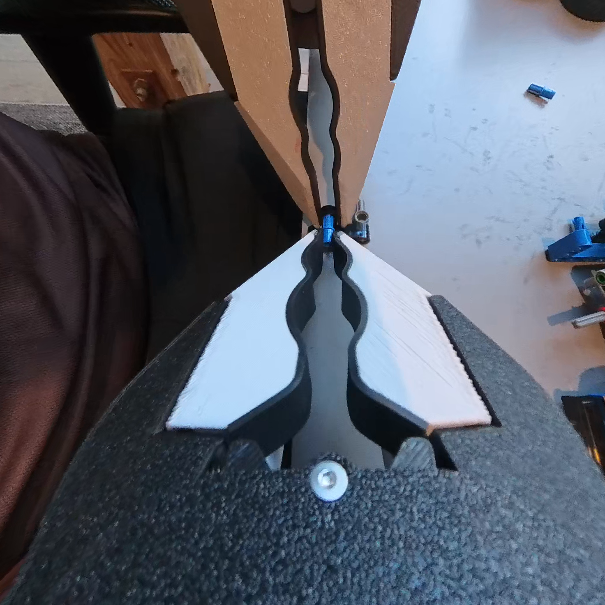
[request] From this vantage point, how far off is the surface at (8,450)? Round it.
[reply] ~16 centimetres
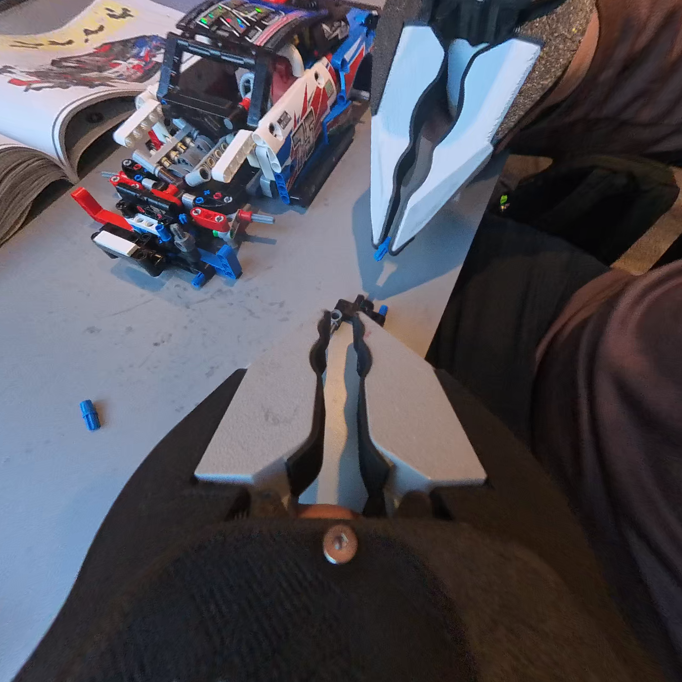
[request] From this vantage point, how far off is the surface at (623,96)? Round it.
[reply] ~21 centimetres
